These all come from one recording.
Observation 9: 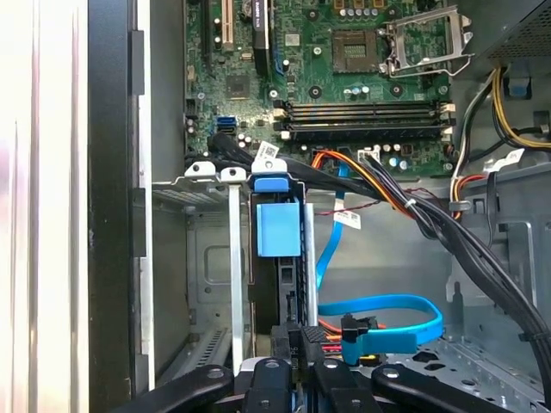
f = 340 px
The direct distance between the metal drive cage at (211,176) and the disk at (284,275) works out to 61 mm.
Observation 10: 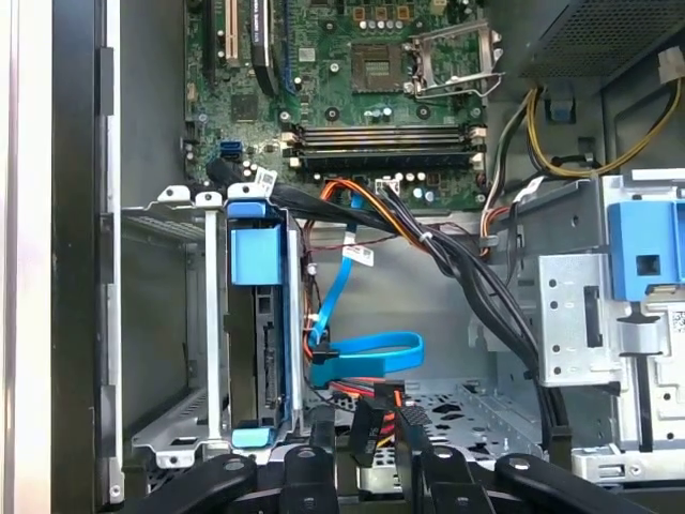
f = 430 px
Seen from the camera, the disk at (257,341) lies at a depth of 202 mm.
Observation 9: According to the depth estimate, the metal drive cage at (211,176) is 170 mm from the camera.
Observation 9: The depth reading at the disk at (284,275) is 171 mm.
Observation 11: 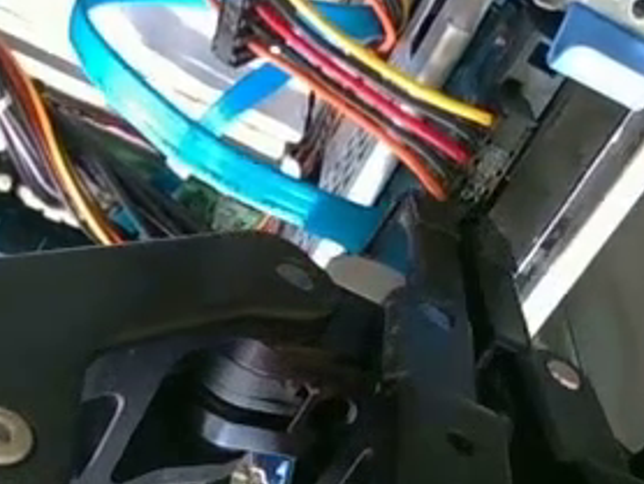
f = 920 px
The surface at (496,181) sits 157 mm from the camera.
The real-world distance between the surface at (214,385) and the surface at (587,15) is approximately 80 mm.
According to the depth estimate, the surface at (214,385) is 110 mm from the camera.
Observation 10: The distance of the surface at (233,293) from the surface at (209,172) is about 145 mm.
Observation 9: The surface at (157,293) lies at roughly 224 mm from the camera.
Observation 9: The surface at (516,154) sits 234 mm from the camera.
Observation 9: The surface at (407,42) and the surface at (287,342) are 298 mm apart.
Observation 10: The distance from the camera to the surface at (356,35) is 350 mm.
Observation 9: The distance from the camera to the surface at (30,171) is 329 mm.
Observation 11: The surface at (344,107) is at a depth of 154 mm.
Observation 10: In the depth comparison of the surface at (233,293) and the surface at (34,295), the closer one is the surface at (233,293).
